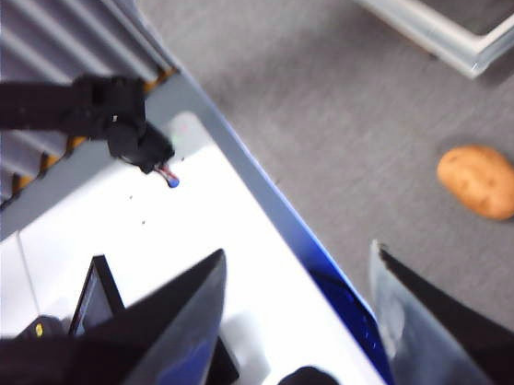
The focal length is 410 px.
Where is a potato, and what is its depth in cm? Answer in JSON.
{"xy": [477, 174], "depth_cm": 41.4}
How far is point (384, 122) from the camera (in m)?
0.532
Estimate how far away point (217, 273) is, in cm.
11.6
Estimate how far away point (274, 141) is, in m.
0.568
